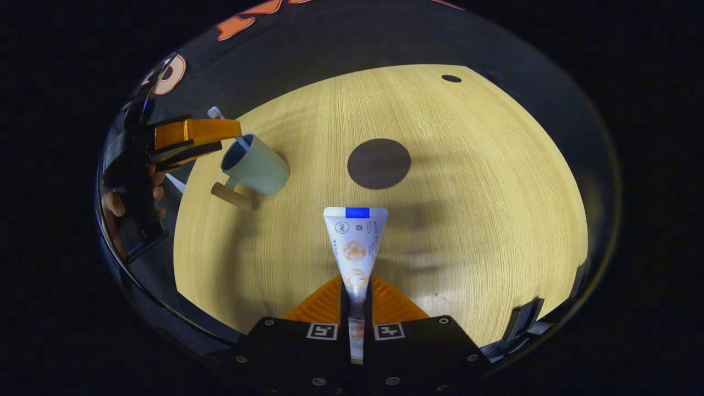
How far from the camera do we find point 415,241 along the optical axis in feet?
0.655

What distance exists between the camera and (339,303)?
0.335 feet

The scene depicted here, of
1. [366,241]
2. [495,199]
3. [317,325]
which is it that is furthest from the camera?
[495,199]

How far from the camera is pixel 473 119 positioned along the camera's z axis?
22.0cm

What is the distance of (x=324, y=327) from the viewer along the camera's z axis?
0.070m

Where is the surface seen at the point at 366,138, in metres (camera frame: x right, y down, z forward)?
(0.032, -0.143, 0.273)

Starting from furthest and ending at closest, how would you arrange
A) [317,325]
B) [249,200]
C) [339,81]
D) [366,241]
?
[339,81], [249,200], [366,241], [317,325]

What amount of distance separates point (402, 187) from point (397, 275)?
125 millimetres

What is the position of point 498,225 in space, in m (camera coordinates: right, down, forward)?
(0.188, 0.015, 0.168)

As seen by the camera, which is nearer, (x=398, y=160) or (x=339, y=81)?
(x=398, y=160)

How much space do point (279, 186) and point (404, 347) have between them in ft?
0.986

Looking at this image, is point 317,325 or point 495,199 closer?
point 317,325

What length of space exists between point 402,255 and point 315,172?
193 mm

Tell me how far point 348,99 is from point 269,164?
256 millimetres

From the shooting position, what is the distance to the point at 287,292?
8.99 inches

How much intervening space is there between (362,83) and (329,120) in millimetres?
182

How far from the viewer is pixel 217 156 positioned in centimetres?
47.2

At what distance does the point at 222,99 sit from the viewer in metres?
0.404

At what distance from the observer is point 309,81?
1.378ft

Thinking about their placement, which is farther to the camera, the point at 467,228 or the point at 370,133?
the point at 370,133

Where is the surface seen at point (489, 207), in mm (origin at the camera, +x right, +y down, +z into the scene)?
(181, -11, 179)

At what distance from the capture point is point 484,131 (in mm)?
208

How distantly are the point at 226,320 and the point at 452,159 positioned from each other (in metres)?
0.539
